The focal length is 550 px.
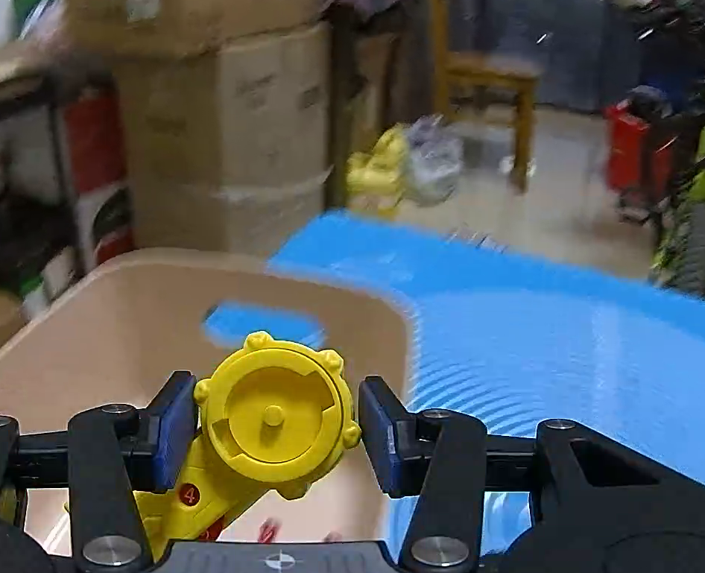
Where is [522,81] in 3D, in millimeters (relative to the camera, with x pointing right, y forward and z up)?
(568, 1673, 658)

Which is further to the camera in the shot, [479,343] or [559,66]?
[559,66]

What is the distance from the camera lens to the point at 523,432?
1.257 feet

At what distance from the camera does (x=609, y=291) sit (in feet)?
1.795

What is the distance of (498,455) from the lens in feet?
0.295

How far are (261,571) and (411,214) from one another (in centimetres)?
162.0

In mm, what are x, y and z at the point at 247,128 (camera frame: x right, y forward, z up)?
(-175, 904, 268)

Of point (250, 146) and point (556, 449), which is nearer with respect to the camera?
point (556, 449)

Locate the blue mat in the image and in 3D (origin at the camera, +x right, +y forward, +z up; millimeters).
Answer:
[544,335], at (174, 481, -45)

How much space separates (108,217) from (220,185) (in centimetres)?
28.0

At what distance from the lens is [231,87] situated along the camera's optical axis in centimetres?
82.7

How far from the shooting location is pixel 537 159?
7.180 ft

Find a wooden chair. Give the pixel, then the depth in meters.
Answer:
(494,68), 1.712 meters

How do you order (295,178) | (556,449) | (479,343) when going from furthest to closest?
(295,178) → (479,343) → (556,449)

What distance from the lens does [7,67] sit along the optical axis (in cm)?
71.1

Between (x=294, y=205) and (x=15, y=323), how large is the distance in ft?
1.945

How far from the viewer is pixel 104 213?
39.35 inches

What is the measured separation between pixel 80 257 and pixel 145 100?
34.1cm

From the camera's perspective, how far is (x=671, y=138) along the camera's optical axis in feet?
4.190
